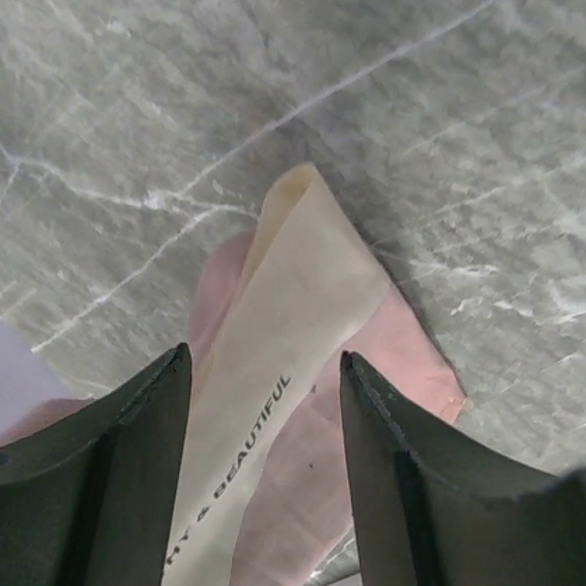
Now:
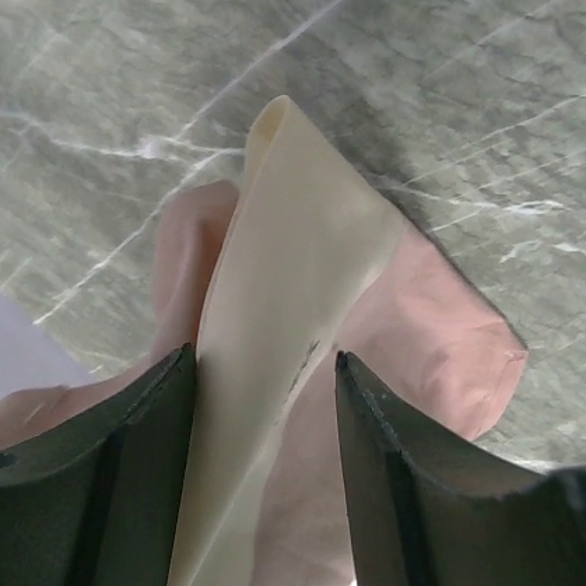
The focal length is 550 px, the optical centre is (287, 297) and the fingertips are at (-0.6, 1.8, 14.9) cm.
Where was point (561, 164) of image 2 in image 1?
[497, 236]
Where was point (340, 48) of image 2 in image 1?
[323, 132]
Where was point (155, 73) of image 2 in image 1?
[167, 139]
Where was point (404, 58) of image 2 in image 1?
[374, 144]
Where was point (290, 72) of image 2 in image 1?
[281, 147]
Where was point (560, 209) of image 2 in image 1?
[497, 273]
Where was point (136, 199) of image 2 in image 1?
[140, 243]
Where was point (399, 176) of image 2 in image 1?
[368, 238]
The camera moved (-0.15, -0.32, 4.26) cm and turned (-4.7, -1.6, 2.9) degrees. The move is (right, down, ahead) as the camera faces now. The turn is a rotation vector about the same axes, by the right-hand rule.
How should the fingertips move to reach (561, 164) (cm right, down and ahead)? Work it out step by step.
Same point in image 1: (497, 236)
Lens distortion: small
Corrected for the turn = (497, 236) rotated by (4.7, 1.6, -2.9) degrees = (513, 178)
Parallax in x = 513 − 561 = -48 px
Pixels from centre = 513 − 287 = 226 px
Depth = (focal length × move right − pixels from centre × move ahead) ÷ parallax = (550 × (-0.15) − 226 × 4.26) ÷ (-48) = (-82.5 − 962.76) ÷ (-48) = -1045.26 ÷ (-48) = 21.8 cm
Right of the camera = (x − centre x) × depth ÷ focal length = (561 − 287) × 21.8 ÷ 550 = 10.9 cm
Down from the camera = (y − centre y) × depth ÷ focal length = (164 − 297) × 21.8 ÷ 550 = -5.3 cm
Offset = (right, down, depth) − fingertips = (10.9, -5.3, 21.8) − (-0.6, 1.8, 14.9) = (11.5, -7.1, 6.9) cm
Is that point where the fingertips would close? no
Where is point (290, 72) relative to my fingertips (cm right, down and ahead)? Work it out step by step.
Same point in image 1: (281, 147)
Lens distortion: small, but the point shifts too little to triangulate reliably
Depth by eye ≈ 24.5 cm
Right of the camera = (x − centre x) × depth ÷ focal length = (290 − 287) × 24.5 ÷ 550 = 0.1 cm
Down from the camera = (y − centre y) × depth ÷ focal length = (72 − 297) × 24.5 ÷ 550 = -10.0 cm
Offset = (right, down, depth) − fingertips = (0.1, -10.0, 24.5) − (-0.6, 1.8, 14.9) = (0.7, -11.8, 9.6) cm
Is that point where the fingertips would close? no
